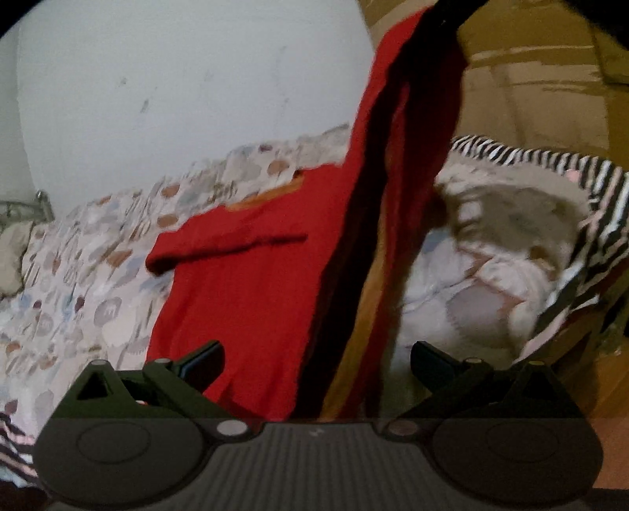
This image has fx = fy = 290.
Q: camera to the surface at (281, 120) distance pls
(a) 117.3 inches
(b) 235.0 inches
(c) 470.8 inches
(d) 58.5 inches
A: (d)
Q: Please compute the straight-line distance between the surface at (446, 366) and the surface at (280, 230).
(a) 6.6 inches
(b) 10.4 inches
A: (b)
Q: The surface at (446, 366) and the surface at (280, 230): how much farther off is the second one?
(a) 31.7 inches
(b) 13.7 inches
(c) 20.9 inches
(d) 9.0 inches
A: (d)
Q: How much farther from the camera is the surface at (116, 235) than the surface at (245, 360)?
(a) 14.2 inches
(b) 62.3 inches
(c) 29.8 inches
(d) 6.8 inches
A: (a)
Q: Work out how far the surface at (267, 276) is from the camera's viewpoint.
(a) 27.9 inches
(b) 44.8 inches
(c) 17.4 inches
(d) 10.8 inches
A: (d)
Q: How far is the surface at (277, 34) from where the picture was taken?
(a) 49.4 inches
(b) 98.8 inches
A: (a)
